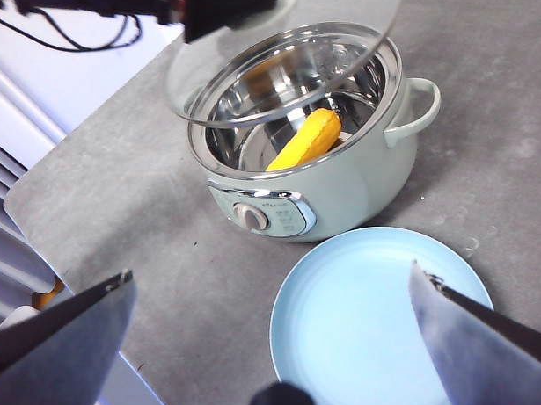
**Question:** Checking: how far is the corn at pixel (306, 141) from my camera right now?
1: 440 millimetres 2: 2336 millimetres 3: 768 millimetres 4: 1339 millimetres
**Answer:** 1

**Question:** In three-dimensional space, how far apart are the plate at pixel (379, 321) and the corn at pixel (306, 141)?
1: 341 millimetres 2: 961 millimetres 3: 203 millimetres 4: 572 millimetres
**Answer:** 3

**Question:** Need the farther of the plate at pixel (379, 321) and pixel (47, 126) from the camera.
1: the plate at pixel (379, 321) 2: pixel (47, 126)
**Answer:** 2

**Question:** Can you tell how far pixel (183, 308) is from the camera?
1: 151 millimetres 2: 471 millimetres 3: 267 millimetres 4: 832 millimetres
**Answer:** 2

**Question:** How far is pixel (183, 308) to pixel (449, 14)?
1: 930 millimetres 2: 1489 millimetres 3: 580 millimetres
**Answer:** 3

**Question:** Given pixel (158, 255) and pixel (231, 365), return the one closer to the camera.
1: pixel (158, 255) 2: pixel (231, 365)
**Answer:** 2

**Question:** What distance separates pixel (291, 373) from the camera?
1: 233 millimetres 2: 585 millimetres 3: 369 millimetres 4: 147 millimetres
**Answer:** 3

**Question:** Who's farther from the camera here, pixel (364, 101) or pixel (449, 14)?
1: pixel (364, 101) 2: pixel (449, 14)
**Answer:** 2

